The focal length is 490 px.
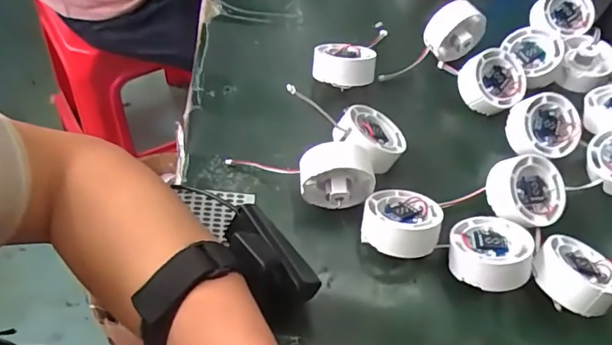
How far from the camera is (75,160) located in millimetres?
321

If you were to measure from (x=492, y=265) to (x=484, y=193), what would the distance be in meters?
0.079

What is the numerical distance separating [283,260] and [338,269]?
67 mm

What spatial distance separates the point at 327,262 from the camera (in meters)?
0.360

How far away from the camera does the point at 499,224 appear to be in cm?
35.6

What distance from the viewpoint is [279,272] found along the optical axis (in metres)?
0.300

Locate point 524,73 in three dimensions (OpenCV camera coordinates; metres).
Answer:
(0.197, -0.090, 0.447)

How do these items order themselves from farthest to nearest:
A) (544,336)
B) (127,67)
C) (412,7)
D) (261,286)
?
(127,67) > (412,7) > (544,336) > (261,286)

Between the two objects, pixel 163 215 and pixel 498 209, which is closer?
pixel 163 215

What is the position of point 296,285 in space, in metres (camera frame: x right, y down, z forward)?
(-0.006, 0.069, 0.302)

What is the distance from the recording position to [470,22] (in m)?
0.464

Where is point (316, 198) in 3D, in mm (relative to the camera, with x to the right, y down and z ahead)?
(8, 20, 377)

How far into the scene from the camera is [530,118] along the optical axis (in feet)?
1.346

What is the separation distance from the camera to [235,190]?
1.272 ft

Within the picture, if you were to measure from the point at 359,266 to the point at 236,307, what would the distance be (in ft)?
0.420

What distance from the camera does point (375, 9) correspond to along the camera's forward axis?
529mm

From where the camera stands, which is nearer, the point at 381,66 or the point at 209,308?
the point at 209,308

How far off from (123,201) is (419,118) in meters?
0.274

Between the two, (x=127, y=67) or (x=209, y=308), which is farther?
(x=127, y=67)

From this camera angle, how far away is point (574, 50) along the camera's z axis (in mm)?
478

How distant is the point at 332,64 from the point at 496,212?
0.597 feet

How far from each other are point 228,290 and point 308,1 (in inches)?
14.32

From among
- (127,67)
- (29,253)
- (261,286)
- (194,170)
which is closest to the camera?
(261,286)
